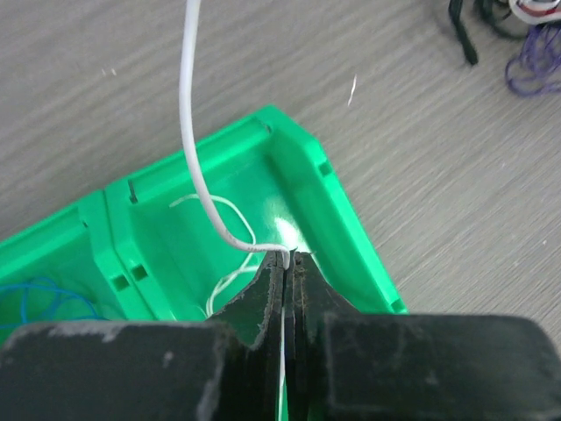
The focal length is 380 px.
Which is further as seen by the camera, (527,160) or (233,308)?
(527,160)

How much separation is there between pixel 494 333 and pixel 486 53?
357 mm

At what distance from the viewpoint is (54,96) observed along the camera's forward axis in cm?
26.6

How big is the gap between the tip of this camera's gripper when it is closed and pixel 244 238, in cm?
13.5

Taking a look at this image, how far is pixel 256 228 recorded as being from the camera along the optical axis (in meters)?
0.282

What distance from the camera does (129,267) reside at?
0.194 meters

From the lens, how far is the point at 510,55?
0.321m

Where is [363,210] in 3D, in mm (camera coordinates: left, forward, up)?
(-66, 296, 0)

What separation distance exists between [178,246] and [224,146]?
0.082 metres

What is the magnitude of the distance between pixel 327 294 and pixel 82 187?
229 mm

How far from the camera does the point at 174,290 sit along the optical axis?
0.222m

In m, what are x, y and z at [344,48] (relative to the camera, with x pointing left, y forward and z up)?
(-0.051, 0.298, 0.128)

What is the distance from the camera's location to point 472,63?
0.311 meters

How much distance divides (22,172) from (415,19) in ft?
1.047

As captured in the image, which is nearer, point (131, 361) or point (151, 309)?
point (131, 361)

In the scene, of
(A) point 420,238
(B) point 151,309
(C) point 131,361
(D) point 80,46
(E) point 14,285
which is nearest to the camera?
(C) point 131,361

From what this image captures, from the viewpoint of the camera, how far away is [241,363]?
0.137 ft

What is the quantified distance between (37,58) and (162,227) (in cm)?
14.3

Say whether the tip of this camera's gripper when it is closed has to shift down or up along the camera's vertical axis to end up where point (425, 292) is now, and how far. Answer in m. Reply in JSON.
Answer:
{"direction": "down", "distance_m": 0.048}

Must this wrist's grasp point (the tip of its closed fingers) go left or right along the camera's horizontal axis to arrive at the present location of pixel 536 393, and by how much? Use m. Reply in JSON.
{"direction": "right", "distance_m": 0.017}

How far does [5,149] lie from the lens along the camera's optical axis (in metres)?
0.260

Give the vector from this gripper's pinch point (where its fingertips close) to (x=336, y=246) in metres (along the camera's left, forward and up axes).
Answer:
(-0.033, 0.099, -0.005)

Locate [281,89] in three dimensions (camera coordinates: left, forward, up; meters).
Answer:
(-0.001, 0.289, 0.093)

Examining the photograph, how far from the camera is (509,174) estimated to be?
0.317 m

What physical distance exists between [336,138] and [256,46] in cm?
9.2

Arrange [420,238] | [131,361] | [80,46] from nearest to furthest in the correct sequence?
[131,361] < [80,46] < [420,238]

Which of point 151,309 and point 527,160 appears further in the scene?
point 527,160
